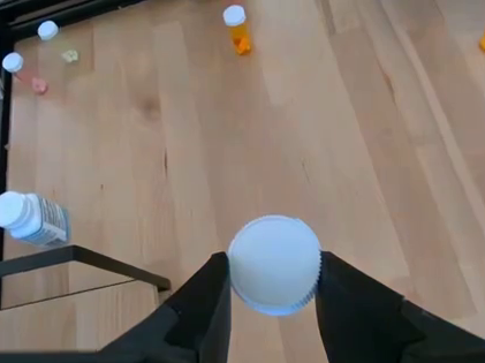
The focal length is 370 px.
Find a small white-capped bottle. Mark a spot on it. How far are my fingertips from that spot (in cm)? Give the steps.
Where the fingertips would meet: pixel (278, 268), depth ≈ 10.9 cm
Small white-capped bottle: pixel (25, 213), depth ≈ 39.6 cm
Ahead = object depth - fingertip depth = 39.6 - 10.9 = 28.7 cm
Right of the fingertips ≈ -24.2 cm
Down from the fingertips ≈ -0.9 cm
Distance = √(ahead² + right² + down²) = √(28.7² + (-24.2)² + (-0.9)²) = 37.6 cm
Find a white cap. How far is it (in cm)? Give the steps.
Location: (273, 254)
Edges: (273, 216), (273, 315)
Size in pixels = 315 - 216 = 99 px
Actual size ≈ 2.6 cm
Depth = focal length · actual size / size in pixels = 370 · 2.6 / 99 = 9.7 cm
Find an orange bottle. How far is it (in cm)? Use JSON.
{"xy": [235, 16], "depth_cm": 44.8}
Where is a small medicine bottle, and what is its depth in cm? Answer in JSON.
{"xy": [12, 62], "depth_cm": 49.6}
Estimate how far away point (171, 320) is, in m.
0.065
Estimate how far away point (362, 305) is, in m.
0.075
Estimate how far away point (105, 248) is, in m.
0.446
